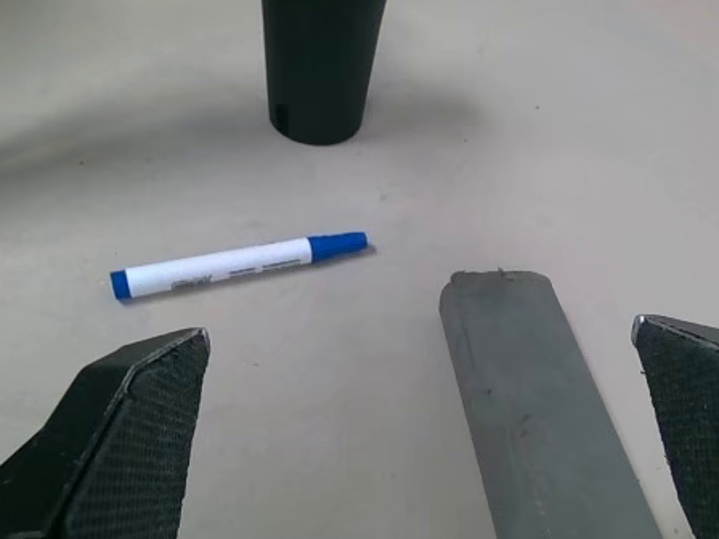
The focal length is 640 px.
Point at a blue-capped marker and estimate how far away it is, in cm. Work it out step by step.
Location: (199, 270)
Edge pixels: (112, 286), (366, 238)
Size in pixels = sqrt((366 - 112)**2 + (286 - 238)**2) = 258 px
True size ~ 12.7 cm
Distance = focal length * true size / size in pixels = 640 * 12.7 / 258 = 31.5 cm
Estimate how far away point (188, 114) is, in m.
0.41
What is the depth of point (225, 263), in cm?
31.0
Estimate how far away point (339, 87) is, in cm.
37.7
